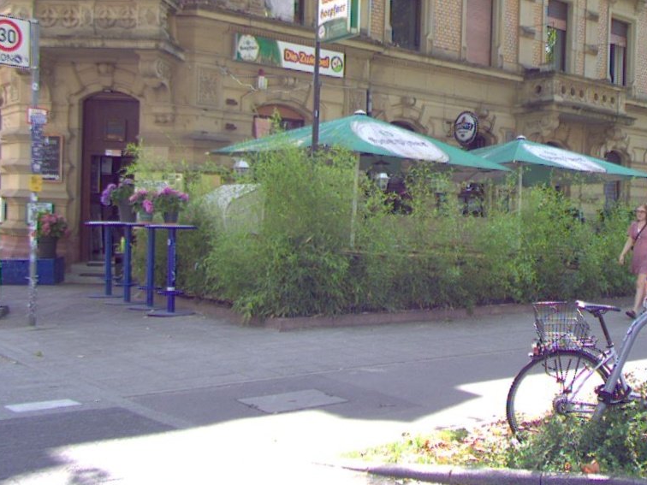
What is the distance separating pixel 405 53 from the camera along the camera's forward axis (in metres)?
19.1

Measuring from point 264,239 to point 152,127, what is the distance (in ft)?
19.4

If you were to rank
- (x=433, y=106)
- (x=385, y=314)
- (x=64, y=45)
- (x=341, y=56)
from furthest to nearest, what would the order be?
(x=433, y=106) → (x=341, y=56) → (x=64, y=45) → (x=385, y=314)

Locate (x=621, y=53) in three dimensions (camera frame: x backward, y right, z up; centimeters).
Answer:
(-2531, 912, 556)

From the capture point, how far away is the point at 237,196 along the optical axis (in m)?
12.6

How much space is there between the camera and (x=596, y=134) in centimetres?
2328

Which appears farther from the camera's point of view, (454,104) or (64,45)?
(454,104)

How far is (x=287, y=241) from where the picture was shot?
1088cm

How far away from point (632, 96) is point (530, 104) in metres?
5.00

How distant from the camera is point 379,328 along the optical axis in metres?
10.7

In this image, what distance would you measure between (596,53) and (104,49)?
47.0 feet

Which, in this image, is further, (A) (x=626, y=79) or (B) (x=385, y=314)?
(A) (x=626, y=79)

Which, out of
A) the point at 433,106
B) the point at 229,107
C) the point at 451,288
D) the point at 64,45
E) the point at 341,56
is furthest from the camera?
the point at 433,106

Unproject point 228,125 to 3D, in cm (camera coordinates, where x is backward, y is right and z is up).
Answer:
(-1658, -180, 218)

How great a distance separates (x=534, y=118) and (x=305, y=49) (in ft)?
23.3

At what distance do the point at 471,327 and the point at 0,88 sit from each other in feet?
37.9

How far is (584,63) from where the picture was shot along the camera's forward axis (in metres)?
23.4

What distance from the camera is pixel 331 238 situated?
11.2 meters

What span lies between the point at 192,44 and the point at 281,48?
1.85 meters

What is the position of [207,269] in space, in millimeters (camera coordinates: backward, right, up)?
(-10972, -1460, -319)

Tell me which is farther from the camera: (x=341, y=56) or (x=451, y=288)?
(x=341, y=56)

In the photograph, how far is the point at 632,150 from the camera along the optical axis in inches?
983

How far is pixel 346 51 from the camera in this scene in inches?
716
